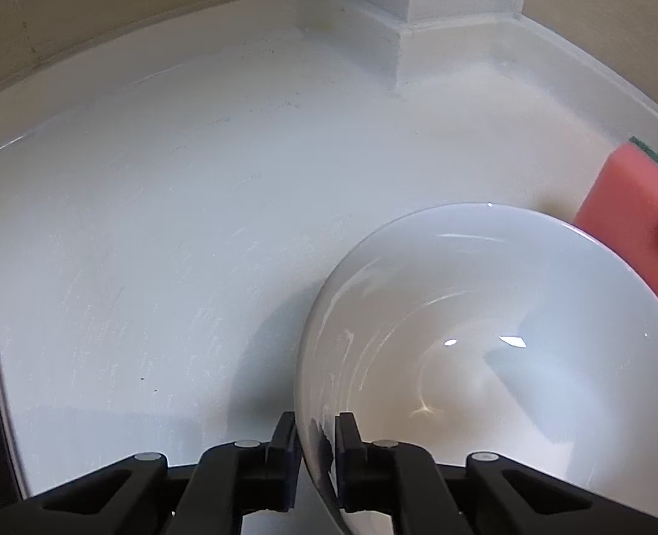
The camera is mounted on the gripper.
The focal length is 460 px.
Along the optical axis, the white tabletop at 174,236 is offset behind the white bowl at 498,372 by 7.1 centimeters.
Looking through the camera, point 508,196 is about 29.7 centimeters away.
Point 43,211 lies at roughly 28.6 centimeters from the camera.
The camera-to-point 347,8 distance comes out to 37.9 centimeters.
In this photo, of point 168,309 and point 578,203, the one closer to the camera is point 168,309.
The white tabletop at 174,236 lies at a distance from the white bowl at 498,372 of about 19.9 centimeters.
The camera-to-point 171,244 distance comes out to 26.5 centimeters.
